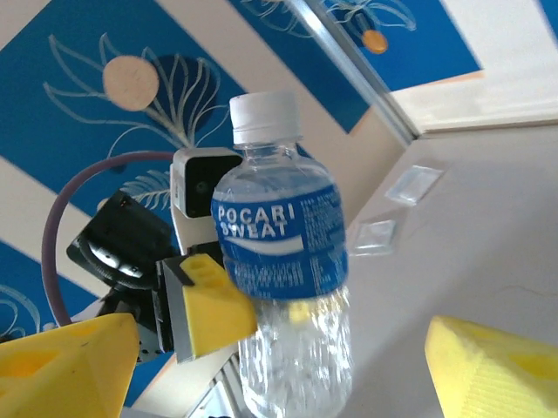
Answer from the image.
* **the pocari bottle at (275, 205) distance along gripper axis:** 2 in.
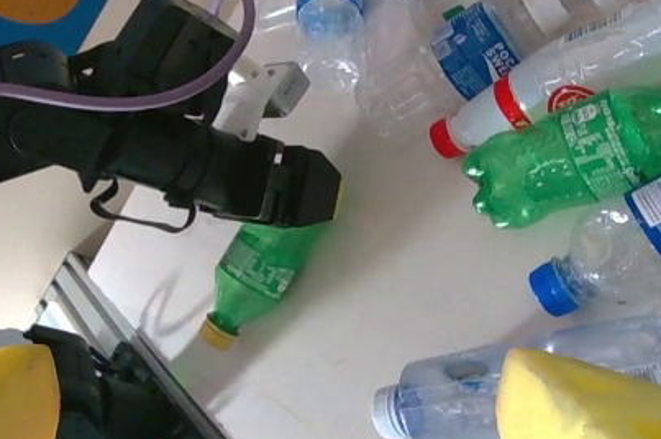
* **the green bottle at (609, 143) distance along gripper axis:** 10 in.
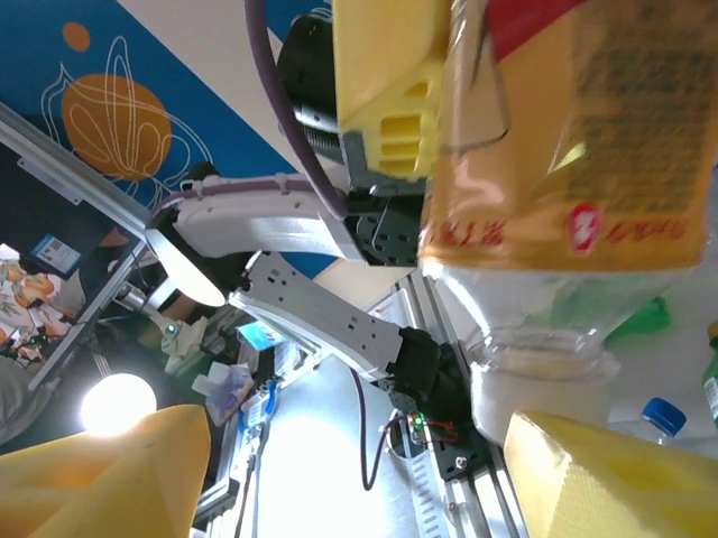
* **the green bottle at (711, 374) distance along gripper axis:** 9 in.
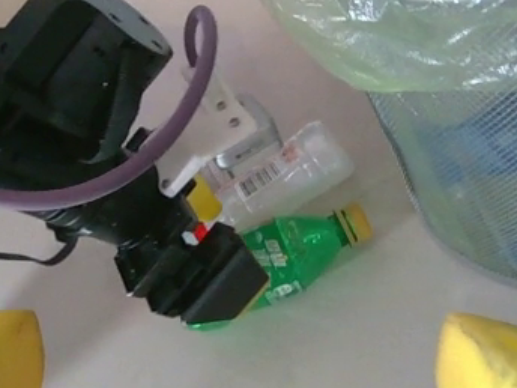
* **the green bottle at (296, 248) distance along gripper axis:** 11 in.
